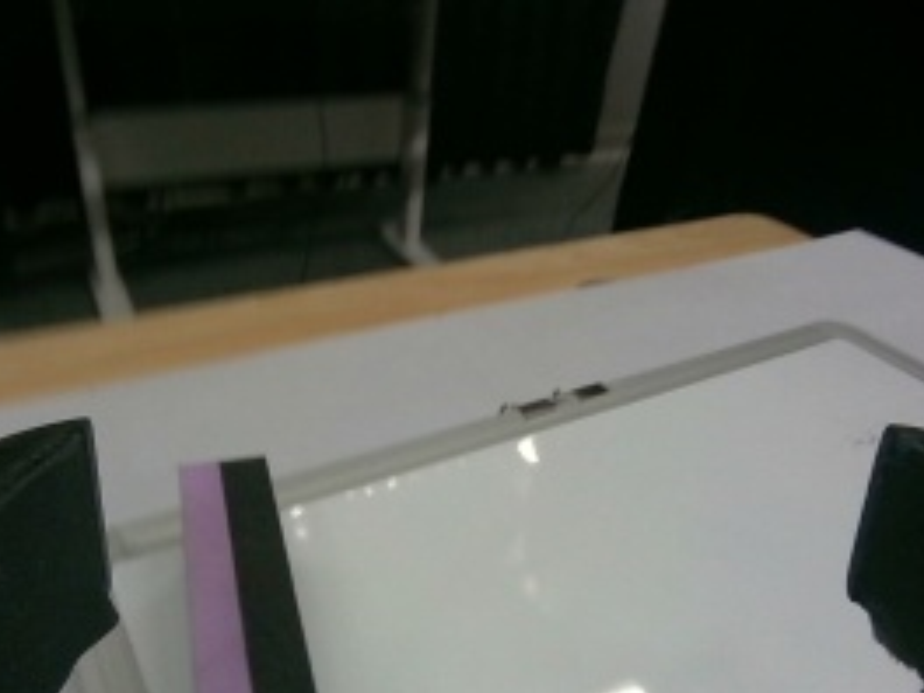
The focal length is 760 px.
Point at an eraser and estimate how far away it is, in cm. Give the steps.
Pixel: (250, 666)
Edges: (192, 656), (307, 646)
Size in the image = √((307 - 192)² + (656 - 646)²) = 115 px
Actual size ≈ 2.8 cm
Depth = focal length × actual size / size in the image = 760 × 2.8 / 115 = 18.5 cm
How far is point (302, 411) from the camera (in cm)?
36.4
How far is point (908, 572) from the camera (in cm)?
8.1
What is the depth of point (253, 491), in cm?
23.5
